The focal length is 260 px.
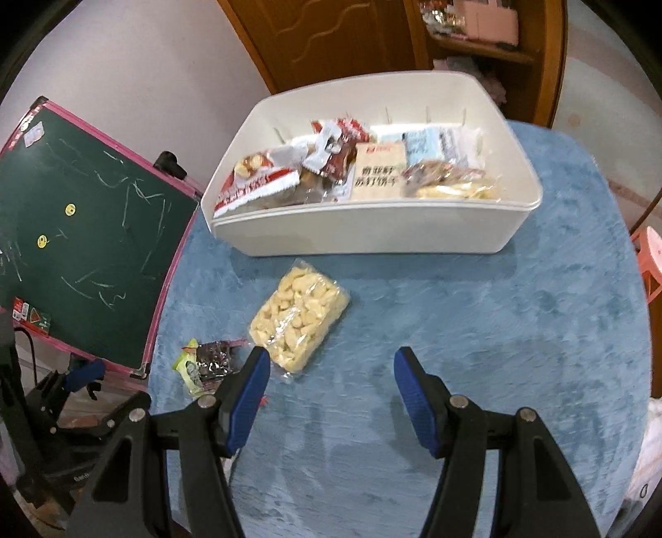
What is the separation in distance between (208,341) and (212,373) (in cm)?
5.2

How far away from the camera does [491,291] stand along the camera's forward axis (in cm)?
19.7

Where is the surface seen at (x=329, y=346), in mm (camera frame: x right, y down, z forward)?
(-2, 55, 223)

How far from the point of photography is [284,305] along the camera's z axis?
0.218m

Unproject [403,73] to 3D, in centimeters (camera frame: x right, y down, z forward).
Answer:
(9.4, -27.9, 23.6)

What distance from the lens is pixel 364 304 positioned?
0.229 metres

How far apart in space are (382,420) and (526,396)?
0.424 ft

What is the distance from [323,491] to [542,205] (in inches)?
14.76

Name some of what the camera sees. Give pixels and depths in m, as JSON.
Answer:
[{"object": "white rectangular plastic bin", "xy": [372, 236], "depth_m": 0.211}]

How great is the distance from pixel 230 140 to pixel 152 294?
2.874ft

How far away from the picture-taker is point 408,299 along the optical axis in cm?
21.9

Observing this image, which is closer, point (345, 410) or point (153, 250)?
point (345, 410)

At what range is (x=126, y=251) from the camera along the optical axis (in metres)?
0.446

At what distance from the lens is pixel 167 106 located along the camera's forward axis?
2.049 feet

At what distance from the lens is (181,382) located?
25.5cm

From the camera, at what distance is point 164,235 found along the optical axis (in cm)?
52.5

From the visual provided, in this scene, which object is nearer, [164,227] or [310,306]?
[310,306]
